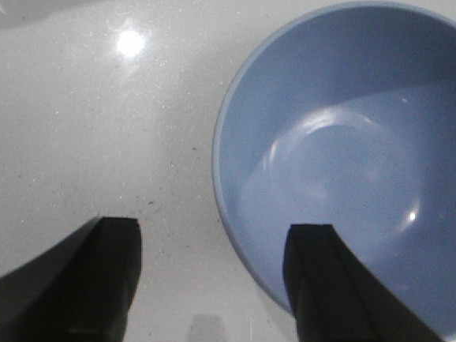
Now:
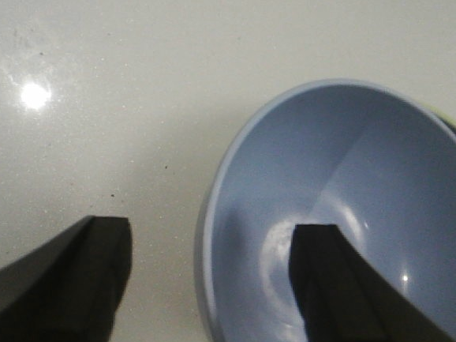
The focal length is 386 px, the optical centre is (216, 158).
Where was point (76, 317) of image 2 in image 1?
on the gripper
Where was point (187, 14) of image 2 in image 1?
out of view
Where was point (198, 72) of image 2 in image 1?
out of view
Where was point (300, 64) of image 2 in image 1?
out of view
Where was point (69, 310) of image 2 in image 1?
on the gripper
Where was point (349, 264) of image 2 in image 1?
on the gripper
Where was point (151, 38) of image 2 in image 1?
out of view
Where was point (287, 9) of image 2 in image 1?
out of view
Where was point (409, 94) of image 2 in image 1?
out of view
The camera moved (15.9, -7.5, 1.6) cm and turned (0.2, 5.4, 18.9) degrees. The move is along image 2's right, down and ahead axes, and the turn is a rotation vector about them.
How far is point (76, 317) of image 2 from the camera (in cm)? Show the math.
Same point in image 1: it moves with the camera, so can't triangulate
Depth by eye ~ 7.5 cm
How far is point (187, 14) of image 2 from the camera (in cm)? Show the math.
Same point in image 1: out of view, so can't triangulate
Depth by eye ~ 23.0 cm
